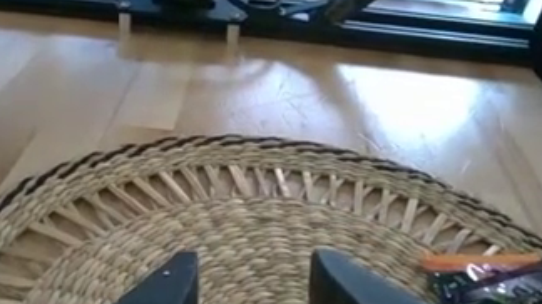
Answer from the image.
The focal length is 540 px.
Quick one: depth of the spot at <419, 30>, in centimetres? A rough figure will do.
56 centimetres.
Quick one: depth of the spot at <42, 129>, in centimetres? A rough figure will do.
37 centimetres.
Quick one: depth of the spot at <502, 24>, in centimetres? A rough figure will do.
58 centimetres.
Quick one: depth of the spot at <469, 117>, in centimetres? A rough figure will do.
46 centimetres.
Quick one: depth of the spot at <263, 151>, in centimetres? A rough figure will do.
37 centimetres.
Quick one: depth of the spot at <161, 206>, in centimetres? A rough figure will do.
31 centimetres.
